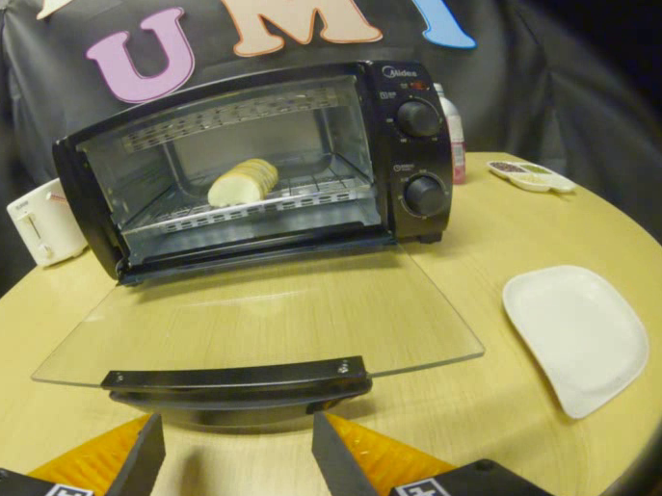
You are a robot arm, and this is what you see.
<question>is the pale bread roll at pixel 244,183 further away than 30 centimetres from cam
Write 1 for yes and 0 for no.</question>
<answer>0</answer>
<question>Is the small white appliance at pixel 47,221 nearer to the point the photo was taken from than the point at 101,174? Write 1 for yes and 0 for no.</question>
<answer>0</answer>
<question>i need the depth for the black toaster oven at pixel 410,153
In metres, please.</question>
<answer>0.252</answer>
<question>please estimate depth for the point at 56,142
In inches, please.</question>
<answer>7.3</answer>
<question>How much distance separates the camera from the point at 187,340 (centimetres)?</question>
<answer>22.3</answer>
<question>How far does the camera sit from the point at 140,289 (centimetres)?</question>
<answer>30.8</answer>
